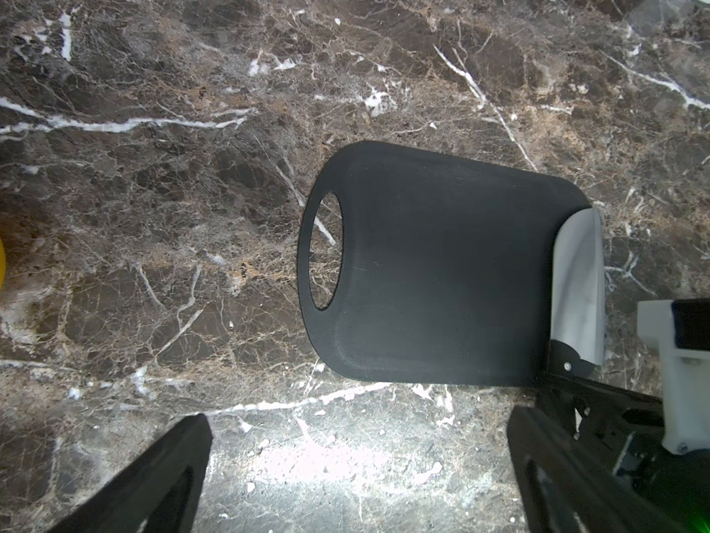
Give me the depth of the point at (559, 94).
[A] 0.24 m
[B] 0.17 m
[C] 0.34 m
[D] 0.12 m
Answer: C
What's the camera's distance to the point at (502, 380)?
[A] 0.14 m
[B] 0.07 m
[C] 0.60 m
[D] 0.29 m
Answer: D
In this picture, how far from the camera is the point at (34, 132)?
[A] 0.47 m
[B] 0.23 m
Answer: B
